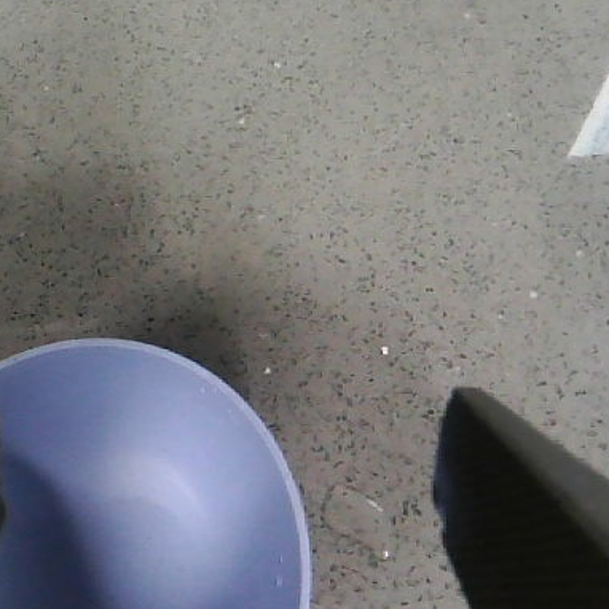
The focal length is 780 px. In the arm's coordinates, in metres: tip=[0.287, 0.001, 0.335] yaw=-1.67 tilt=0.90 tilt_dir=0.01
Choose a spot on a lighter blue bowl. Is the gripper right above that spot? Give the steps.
Lighter blue bowl: at (157, 526)
Spot straight below the gripper: (297, 577)
Error right in the picture ≈ -0.058 m
Error up in the picture ≈ 0.028 m
Picture right, in the arm's axes = (cos(yaw), sin(yaw)) = (cos(-1.67), sin(-1.67)) = (-0.099, -0.995)
Picture up, in the arm's axes = (-sin(yaw), cos(yaw)) = (0.995, -0.099)
Move = error right × picture right + error up × picture up = -0.058 × (-0.099, -0.995) + 0.028 × (0.995, -0.099) = (0.034, 0.055) m
Goal = tip + move = (0.287, 0.001) + (0.034, 0.055) = (0.321, 0.056) m
Length of the move = √(0.034² + 0.055²) = 0.065 m
Lined up (within 0.02 m)? 0.065 ≥ 0.02, so no
